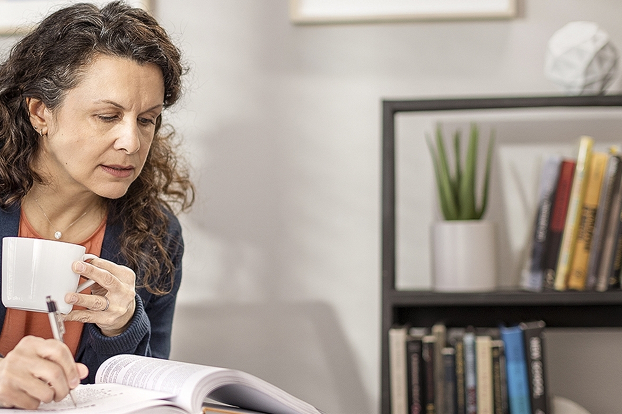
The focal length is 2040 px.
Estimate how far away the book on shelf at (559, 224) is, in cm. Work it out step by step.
Edges: (568, 159), (544, 289)
True span: about 21.4 cm
Apparent span = sqrt((568 - 544)^2 + (289 - 159)^2) = 132 px
Depth = focal length * true span / apparent span = 2040 * 21.4 / 132 = 330.7 cm
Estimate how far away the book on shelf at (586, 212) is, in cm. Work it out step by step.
Edges: (600, 152), (575, 289)
True span: about 22.7 cm
Apparent span = sqrt((600 - 575)^2 + (289 - 152)^2) = 139 px
Depth = focal length * true span / apparent span = 2040 * 22.7 / 139 = 333.2 cm
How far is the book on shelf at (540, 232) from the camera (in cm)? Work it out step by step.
Edges: (551, 156), (530, 290)
True span: about 22.3 cm
Apparent span = sqrt((551 - 530)^2 + (290 - 156)^2) = 136 px
Depth = focal length * true span / apparent span = 2040 * 22.3 / 136 = 334.5 cm
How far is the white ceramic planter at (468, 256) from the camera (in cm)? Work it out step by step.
Edges: (464, 220), (464, 292)
True span: about 11.9 cm
Apparent span = 292 - 220 = 72 px
Depth = focal length * true span / apparent span = 2040 * 11.9 / 72 = 337.2 cm
